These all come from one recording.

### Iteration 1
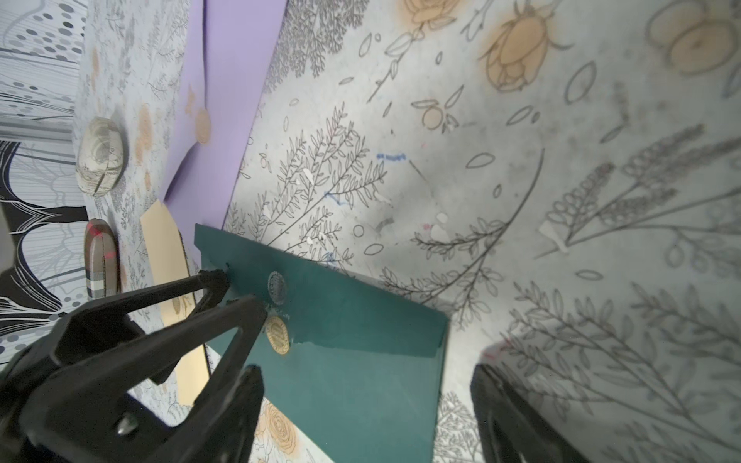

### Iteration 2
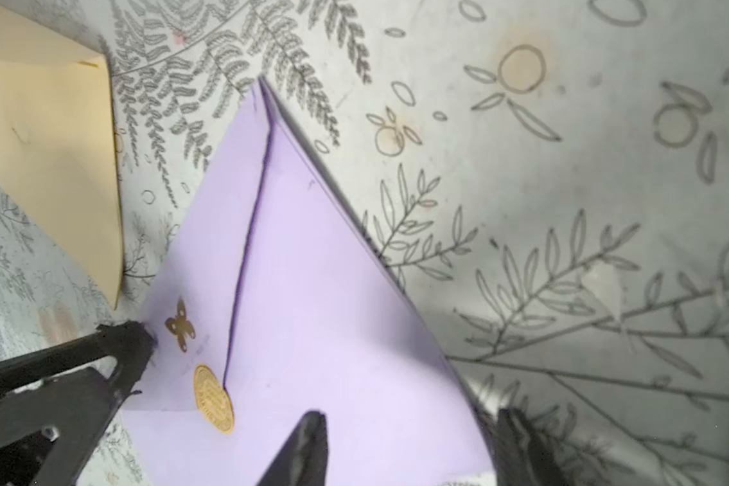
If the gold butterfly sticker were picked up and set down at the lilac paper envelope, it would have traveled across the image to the right.
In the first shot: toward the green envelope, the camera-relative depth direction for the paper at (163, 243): closer
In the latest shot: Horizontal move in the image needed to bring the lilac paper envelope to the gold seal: left.
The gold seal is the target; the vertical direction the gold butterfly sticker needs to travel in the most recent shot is down.
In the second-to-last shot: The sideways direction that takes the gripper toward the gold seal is left.
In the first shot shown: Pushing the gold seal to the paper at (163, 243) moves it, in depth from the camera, farther
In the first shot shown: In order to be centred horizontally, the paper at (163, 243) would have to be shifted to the right.
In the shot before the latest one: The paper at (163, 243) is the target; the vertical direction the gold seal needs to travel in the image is up.
